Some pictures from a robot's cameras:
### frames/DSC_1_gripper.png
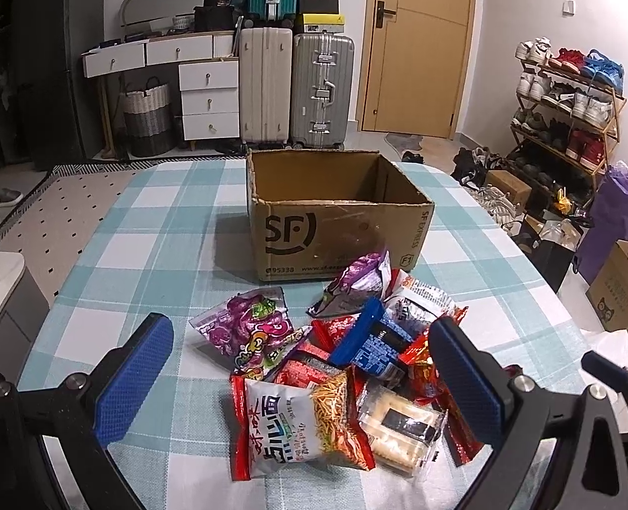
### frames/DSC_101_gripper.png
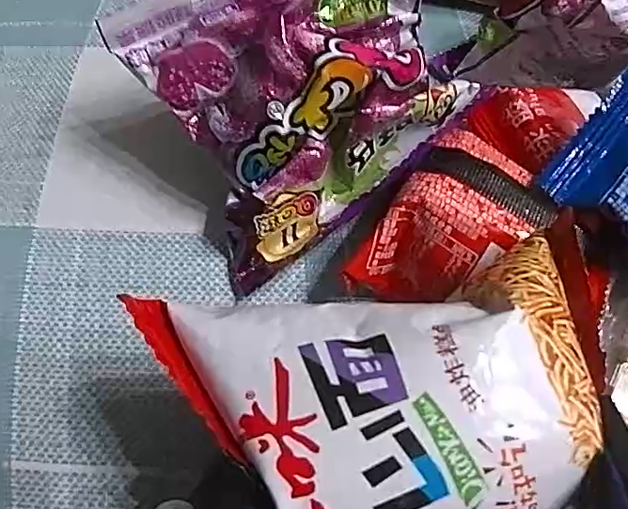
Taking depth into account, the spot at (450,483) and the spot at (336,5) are 132 mm apart.
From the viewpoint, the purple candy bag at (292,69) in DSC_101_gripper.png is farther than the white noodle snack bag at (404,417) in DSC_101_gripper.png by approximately 60 mm.
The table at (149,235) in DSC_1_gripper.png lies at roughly 478 mm from the camera.
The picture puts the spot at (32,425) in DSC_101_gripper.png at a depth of 145 mm.
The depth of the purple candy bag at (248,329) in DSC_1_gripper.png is 290 mm.
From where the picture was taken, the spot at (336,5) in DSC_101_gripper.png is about 159 mm away.
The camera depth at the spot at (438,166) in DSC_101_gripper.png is 166 mm.
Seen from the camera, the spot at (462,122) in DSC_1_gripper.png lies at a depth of 2868 mm.
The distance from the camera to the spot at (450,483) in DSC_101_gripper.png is 87 mm.
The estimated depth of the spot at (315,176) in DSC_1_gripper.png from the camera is 529 mm.
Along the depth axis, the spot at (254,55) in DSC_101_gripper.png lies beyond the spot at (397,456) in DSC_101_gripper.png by 64 mm.
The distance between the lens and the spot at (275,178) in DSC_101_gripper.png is 161 mm.
